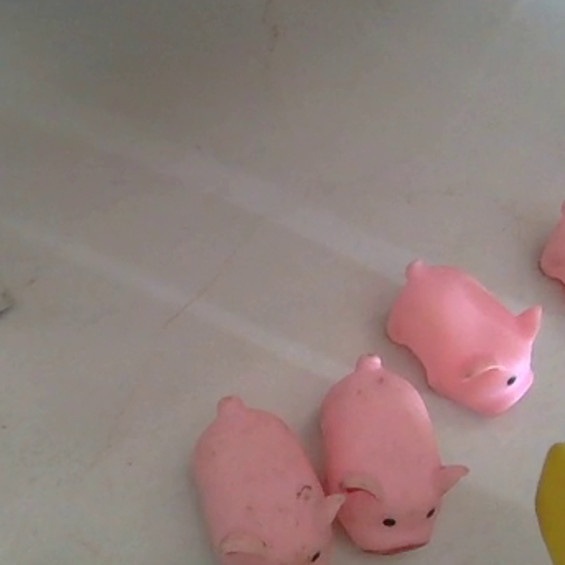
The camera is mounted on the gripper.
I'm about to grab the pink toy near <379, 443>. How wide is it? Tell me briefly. Maybe 3.1 cm.
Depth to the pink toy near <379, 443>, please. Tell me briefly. 16.5 cm from the camera.
